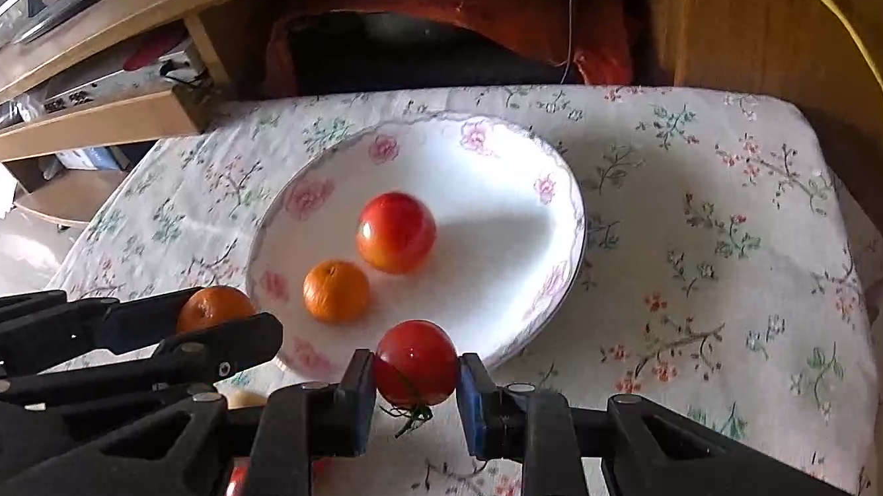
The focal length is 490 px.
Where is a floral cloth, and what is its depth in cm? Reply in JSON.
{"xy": [706, 253], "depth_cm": 22.4}
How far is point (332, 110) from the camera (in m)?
0.398
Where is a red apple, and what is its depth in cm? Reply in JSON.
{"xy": [396, 232], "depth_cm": 24.3}
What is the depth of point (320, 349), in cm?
24.1
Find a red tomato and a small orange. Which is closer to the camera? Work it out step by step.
Red tomato: pixel (416, 362), depth ~ 13.5 cm
Small orange: pixel (336, 290), depth ~ 24.3 cm
Depths: 13.5 < 24.3
Closer to the camera: red tomato
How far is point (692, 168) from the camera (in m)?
0.258
